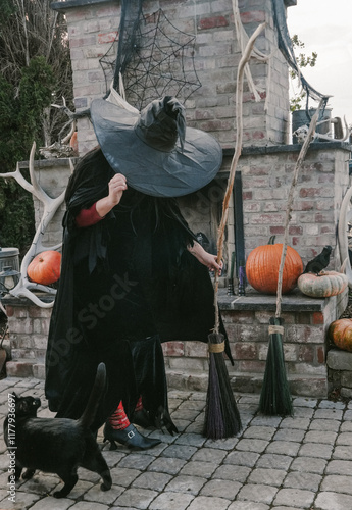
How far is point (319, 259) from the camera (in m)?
4.63
